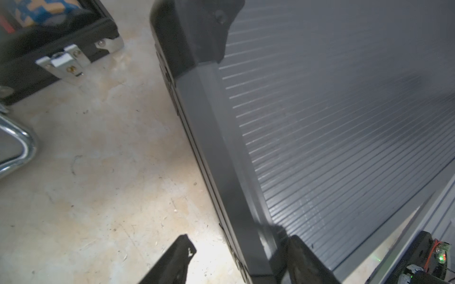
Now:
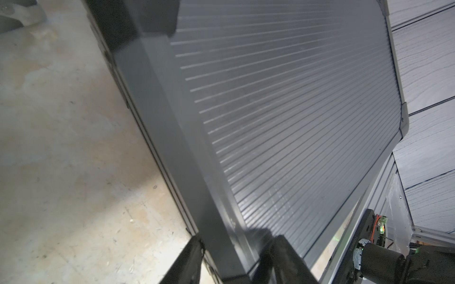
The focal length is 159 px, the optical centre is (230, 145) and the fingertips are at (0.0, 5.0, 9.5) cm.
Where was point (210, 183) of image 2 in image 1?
[245, 188]
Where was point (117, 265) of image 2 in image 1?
[163, 246]
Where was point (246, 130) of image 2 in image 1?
[280, 141]
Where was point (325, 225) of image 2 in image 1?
[360, 242]
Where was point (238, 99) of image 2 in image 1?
[275, 112]
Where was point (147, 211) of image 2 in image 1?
[187, 204]
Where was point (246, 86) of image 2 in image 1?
[284, 100]
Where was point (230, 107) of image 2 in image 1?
[267, 120]
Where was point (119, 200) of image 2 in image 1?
[166, 192]
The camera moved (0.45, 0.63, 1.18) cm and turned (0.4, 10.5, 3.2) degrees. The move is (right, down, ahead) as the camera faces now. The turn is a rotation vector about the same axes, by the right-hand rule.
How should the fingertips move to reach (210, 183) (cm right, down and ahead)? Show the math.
Same point in image 1: (245, 188)
Lens distortion: small
With the camera's turn undone = (245, 188) rotated by (-0.4, -10.5, -3.2) degrees = (218, 189)
Shift in x = 218 - 210 = 8 px, too small to triangulate
Estimated depth ~ 6.5 cm
Right of the camera = (x - centre x) * depth / focal length = (210 - 230) * 6.5 / 159 = -0.8 cm
Down from the camera = (y - centre y) * depth / focal length = (183 - 145) * 6.5 / 159 = 1.6 cm
Offset = (right, down, depth) - fingertips = (-0.8, 1.6, 6.5) - (0.0, 5.0, 9.5) = (-0.8, -3.4, -3.0) cm
Between the fingers? no
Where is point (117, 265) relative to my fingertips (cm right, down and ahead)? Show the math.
Same point in image 1: (163, 246)
Lens distortion: small
With the camera's turn undone = (163, 246) rotated by (-0.4, -10.5, -3.2) degrees = (132, 263)
Shift in x = 132 - 117 = 15 px
Pixels from centre = 132 - 230 = -98 px
Depth = (focal length * move right - pixels from centre * move ahead) / shift = (159 * 0.45 - (-98) * 1.18) / 15 = (71.55 - (-115.64)) / 15 = 187.19 / 15 = 12.5 cm
Right of the camera ~ -8.9 cm
Down from the camera ~ 8.9 cm
Offset = (right, down, depth) - fingertips = (-8.9, 8.9, 12.5) - (0.0, 5.0, 9.5) = (-8.9, 3.9, 3.0) cm
Between the fingers? no
